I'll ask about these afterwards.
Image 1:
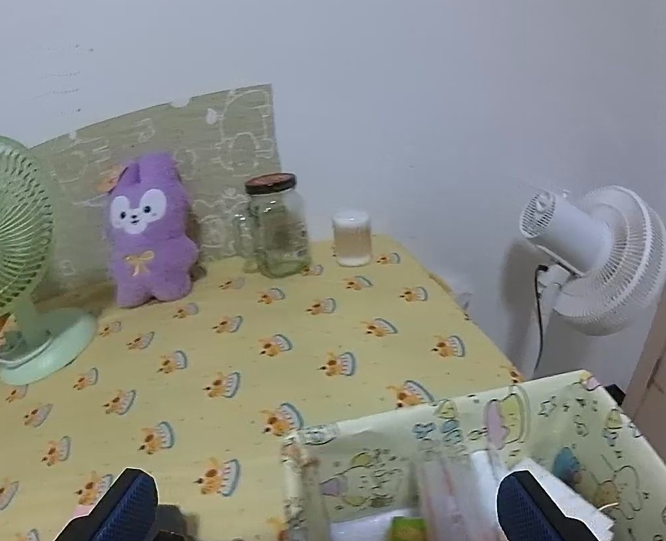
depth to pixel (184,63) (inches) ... 21
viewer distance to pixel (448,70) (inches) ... 25
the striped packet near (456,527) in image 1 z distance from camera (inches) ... 6
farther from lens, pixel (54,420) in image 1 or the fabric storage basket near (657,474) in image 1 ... pixel (54,420) in image 1
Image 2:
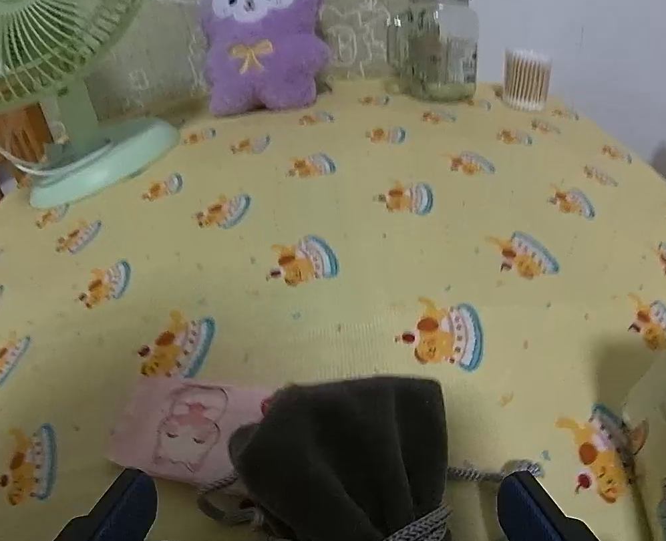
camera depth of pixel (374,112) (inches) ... 16
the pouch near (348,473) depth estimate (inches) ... 3
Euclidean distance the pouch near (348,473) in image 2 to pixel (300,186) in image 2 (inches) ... 9
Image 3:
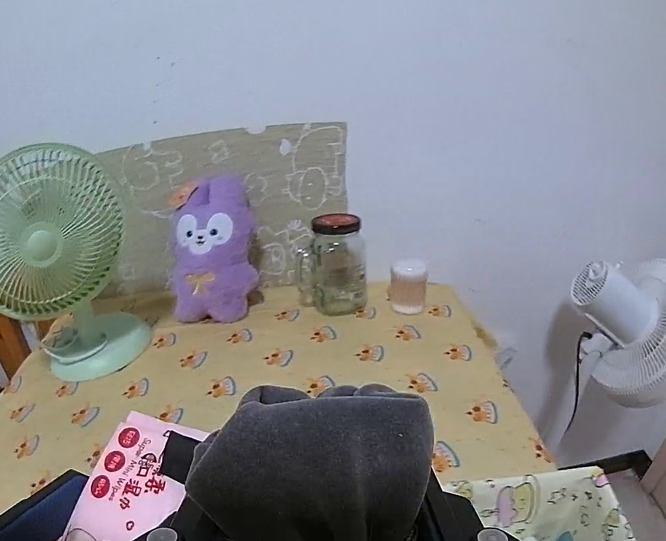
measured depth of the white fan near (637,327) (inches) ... 22
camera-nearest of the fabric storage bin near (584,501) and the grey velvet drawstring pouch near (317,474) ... grey velvet drawstring pouch
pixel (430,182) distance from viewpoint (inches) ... 26
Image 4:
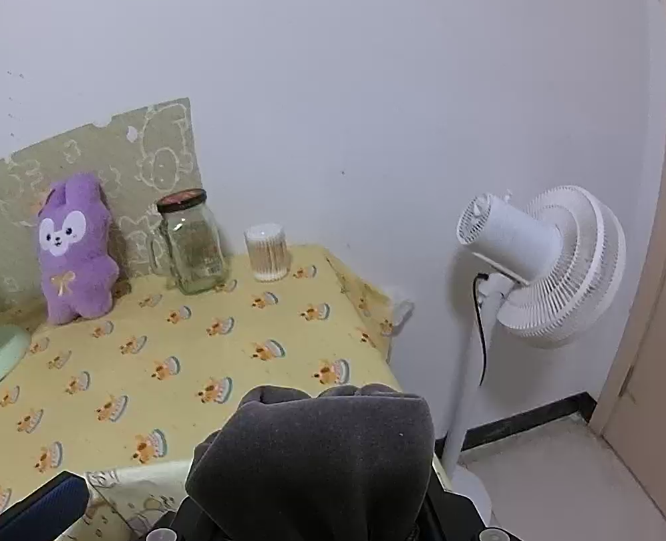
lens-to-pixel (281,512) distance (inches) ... 3
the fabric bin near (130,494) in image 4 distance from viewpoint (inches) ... 7
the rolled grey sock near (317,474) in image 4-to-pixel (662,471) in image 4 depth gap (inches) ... 28
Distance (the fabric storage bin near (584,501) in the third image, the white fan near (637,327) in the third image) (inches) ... 20
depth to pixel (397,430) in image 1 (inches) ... 8
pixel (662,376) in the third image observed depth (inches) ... 19
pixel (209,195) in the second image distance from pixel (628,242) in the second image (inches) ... 11
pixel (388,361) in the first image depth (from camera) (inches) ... 16
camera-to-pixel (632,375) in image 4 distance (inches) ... 37
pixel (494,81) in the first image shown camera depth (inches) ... 26
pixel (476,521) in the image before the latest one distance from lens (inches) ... 3
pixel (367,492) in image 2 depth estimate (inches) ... 3
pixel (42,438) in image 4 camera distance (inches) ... 13
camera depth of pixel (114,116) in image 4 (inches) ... 21
